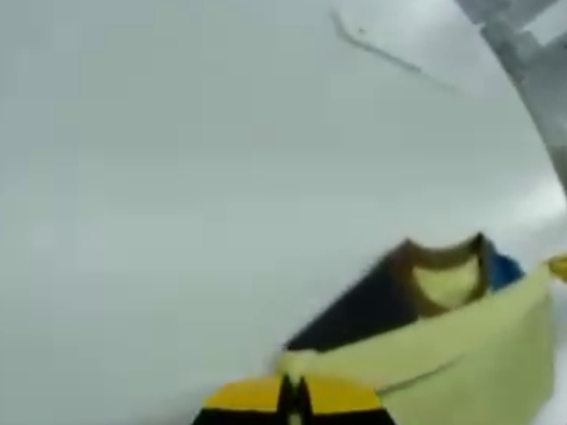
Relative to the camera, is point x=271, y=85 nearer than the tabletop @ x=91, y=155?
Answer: no
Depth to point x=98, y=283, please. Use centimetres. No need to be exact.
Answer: roughly 13 cm
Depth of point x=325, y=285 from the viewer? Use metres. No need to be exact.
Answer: roughly 0.18 m
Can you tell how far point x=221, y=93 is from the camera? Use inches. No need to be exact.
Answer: roughly 8 in
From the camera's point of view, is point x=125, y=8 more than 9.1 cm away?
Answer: yes
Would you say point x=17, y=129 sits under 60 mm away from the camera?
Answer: no
